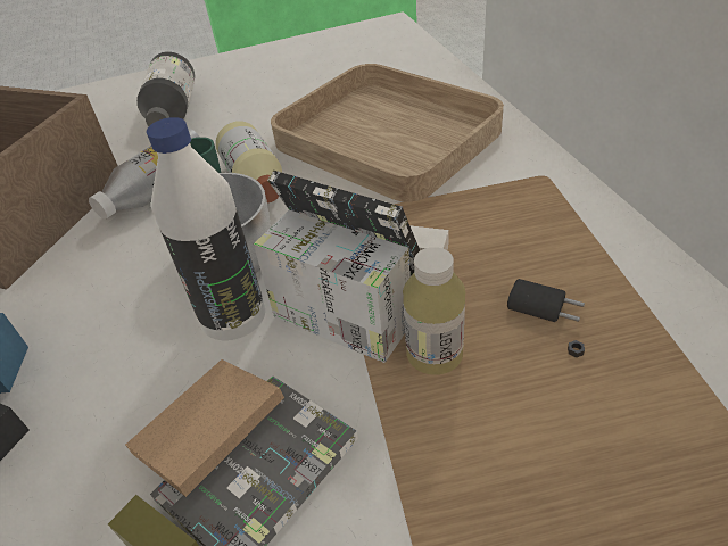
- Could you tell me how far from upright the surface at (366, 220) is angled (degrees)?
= 22
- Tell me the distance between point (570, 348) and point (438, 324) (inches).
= 5.1
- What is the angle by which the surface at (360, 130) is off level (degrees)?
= 0
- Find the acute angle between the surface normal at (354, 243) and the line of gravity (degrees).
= 0
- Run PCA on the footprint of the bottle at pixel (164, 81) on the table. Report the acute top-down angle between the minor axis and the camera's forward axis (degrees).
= 85
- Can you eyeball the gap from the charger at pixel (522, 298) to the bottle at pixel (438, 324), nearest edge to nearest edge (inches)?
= 2.3
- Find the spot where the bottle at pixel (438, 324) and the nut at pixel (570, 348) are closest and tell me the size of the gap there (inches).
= 3.6
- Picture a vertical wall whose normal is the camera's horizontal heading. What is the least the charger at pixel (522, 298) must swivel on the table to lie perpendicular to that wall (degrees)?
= 58
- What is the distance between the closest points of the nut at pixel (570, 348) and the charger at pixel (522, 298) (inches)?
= 0.8
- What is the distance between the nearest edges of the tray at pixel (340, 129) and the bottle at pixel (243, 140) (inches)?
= 0.8
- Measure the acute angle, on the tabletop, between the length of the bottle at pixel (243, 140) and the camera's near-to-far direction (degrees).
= 21
